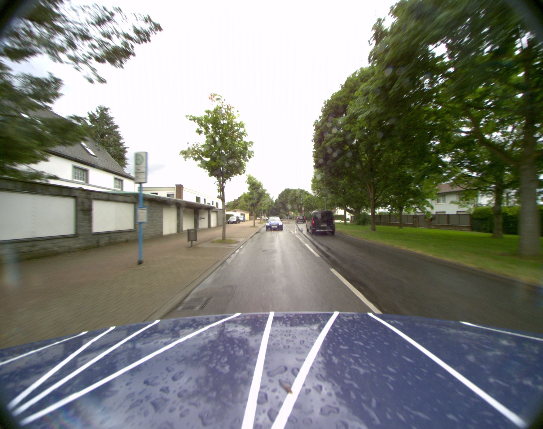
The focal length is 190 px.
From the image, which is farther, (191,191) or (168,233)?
(191,191)

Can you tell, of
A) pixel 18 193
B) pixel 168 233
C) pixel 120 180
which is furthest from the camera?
pixel 120 180

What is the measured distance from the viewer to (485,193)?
40.3 feet

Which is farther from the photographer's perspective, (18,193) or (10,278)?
(18,193)

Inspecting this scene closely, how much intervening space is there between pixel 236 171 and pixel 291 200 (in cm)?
5699

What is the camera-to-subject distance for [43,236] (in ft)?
20.4

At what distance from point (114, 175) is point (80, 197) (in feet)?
40.1

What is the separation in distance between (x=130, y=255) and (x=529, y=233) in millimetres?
13430

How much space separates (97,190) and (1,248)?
1241cm

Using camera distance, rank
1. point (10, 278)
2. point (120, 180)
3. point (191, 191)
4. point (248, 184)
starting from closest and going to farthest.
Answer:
point (10, 278) < point (120, 180) < point (248, 184) < point (191, 191)

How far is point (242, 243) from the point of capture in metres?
11.3

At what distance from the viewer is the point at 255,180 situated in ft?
85.8

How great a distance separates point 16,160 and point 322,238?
12573 mm

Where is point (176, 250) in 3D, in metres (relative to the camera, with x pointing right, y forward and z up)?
(-4.45, 8.79, -1.54)

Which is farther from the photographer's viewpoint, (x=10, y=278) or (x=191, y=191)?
(x=191, y=191)

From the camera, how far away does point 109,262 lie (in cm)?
630

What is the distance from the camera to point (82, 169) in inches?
545

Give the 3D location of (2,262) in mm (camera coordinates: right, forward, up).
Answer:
(-7323, 5176, -1238)

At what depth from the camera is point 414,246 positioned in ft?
28.0

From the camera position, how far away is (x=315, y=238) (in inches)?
489

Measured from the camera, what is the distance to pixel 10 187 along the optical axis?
5366 millimetres

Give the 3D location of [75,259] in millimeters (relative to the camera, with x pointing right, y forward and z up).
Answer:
(-6766, 6533, -1453)

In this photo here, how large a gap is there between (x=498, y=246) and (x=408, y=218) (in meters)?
22.5
